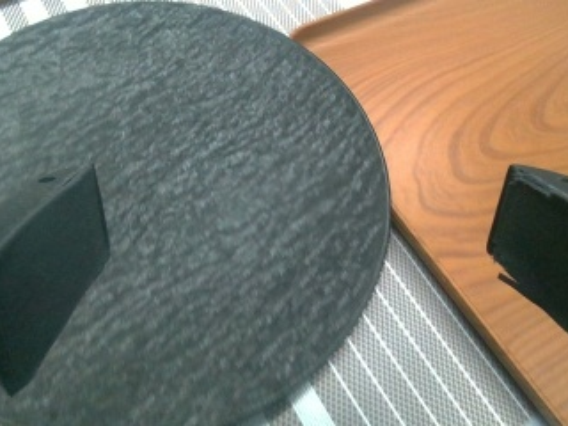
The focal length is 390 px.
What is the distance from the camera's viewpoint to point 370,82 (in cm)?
23.1

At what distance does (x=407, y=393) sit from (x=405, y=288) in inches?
1.80

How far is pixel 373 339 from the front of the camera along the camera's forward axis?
17.1 cm

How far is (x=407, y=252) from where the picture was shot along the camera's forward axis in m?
0.192

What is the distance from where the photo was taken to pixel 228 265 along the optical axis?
0.158m

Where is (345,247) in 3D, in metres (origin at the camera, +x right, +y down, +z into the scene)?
(0.026, 0.015, 0.164)

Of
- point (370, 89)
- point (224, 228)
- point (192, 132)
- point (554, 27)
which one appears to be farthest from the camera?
point (554, 27)

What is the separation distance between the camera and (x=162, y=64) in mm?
198

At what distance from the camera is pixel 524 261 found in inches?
3.31

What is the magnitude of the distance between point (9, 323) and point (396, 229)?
16.9 centimetres

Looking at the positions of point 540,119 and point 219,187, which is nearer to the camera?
point 219,187

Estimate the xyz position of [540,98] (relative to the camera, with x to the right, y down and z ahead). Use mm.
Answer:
(162, -73, 247)

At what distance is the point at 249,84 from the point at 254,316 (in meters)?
0.119

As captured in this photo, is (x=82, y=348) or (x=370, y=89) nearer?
(x=82, y=348)

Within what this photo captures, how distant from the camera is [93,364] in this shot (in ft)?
0.432

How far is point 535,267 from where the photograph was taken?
81 mm

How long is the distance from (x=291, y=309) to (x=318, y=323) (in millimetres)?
11

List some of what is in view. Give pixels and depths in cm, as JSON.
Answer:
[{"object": "slate plate", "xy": [164, 194], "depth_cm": 17.0}]
